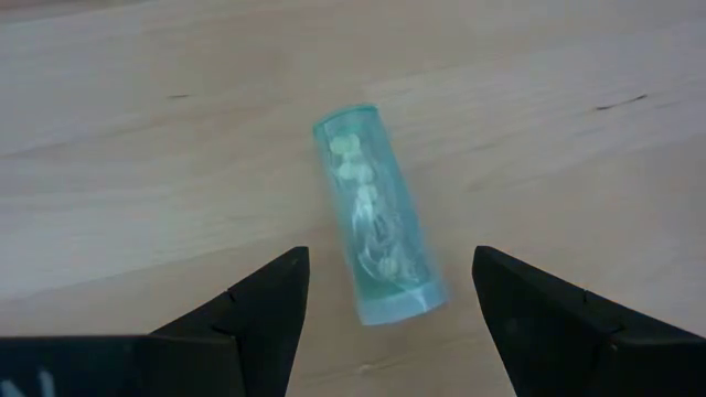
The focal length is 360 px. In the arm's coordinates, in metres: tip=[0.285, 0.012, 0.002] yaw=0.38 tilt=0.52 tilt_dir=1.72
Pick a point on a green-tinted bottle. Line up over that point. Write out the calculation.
Green-tinted bottle: at (378, 215)
Where the gripper would land: (387, 263)
Gap right in the image ≈ -0.003 m
Gap up in the image ≈ 0.015 m
Image right, in the arm's axes = (cos(yaw), sin(yaw)) = (cos(0.38), sin(0.38)) = (0.929, 0.371)
Image up, in the arm's axes = (-sin(yaw), cos(yaw)) = (-0.371, 0.929)
Move = gap right * image right + gap up * image up = -0.003 * (0.929, 0.371) + 0.015 * (-0.371, 0.929) = (-0.008, 0.013) m
New position = tip + move = (0.285, 0.012) + (-0.008, 0.013) = (0.277, 0.025) m
Distance to move = sqrt((-0.008)^2 + 0.013^2) = 0.015 m
Already lined up (within 0.02 m)? 0.015 < 0.02, so yes
